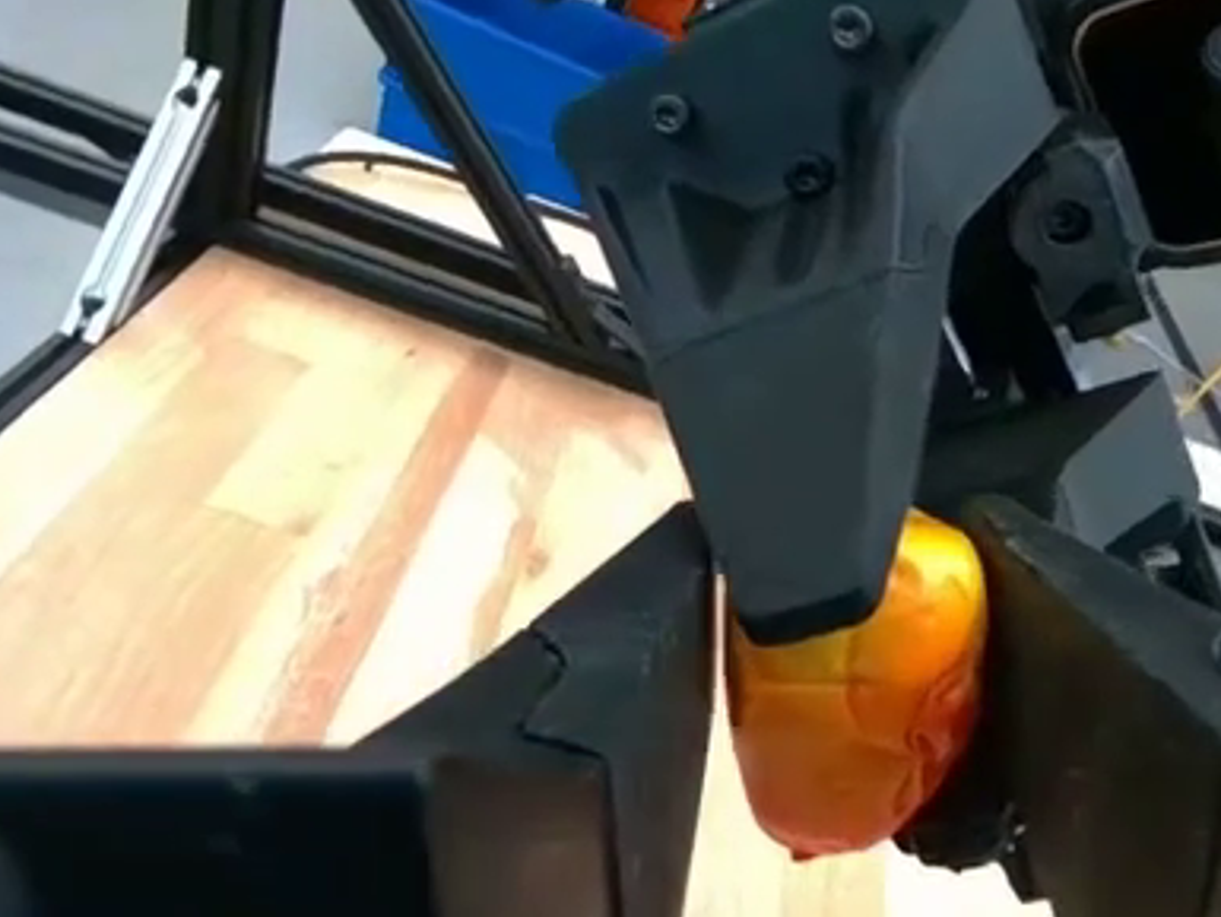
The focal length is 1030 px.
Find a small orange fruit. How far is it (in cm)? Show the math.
Position in the image: (848, 702)
Endpoints: (742, 771), (985, 621)
Span in pixels = √((985 − 742)² + (771 − 621)²) = 286 px
Actual span ≈ 2.6 cm
Distance from the camera = focal length × actual span / span in pixels = 1030 × 2.6 / 286 = 9.4 cm
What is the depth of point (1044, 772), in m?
0.083
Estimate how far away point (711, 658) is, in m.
0.093
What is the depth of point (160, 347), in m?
0.516
